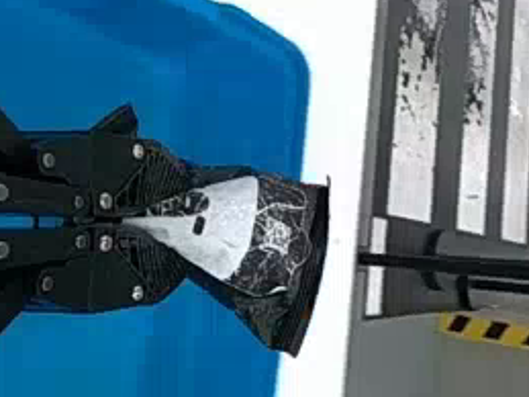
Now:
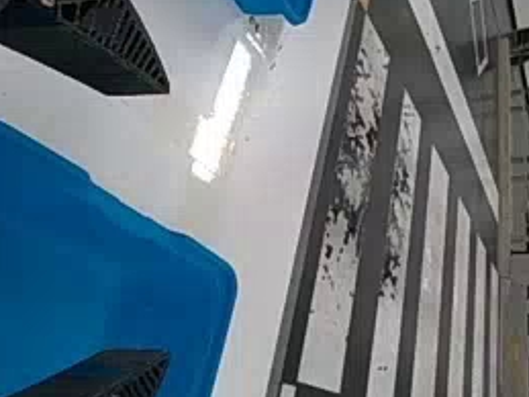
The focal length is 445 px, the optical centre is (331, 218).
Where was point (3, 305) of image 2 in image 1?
[55, 111]
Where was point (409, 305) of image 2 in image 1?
[497, 131]
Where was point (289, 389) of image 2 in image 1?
[380, 222]
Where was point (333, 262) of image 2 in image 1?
[412, 91]
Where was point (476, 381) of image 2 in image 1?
out of view
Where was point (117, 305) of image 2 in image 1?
[181, 111]
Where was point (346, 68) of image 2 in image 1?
out of view
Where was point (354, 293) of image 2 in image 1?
[437, 123]
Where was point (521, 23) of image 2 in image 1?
out of view
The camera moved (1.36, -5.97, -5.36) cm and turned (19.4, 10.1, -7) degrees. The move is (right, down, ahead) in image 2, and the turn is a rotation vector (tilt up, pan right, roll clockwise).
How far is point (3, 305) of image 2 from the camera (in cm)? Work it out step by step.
Same point in image 1: (55, 111)
Lens distortion: small
Without the rotation = (55, 111) rotated by (-19.4, -10.1, 7) degrees = (-46, 219)
Parallax in y = 219 - 305 = -86 px
Pixels from centre = 219 - 218 = 1 px
Depth = (focal length * move down - pixels from centre * move ahead) / parallax = (445 * (-5.97) - 1 * (-5.36)) / (-86) = (-2656.65 - (-5.36)) / (-86) = -2651.29 / (-86) = 30.8 cm
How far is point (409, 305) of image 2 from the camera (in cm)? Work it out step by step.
Same point in image 1: (497, 131)
Lens distortion: small
Without the rotation = (497, 131) rotated by (-19.4, -10.1, 7) degrees = (411, 299)
Parallax in y = 299 - 305 = -6 px, too small to triangulate
Depth by eye ≈ 318.7 cm
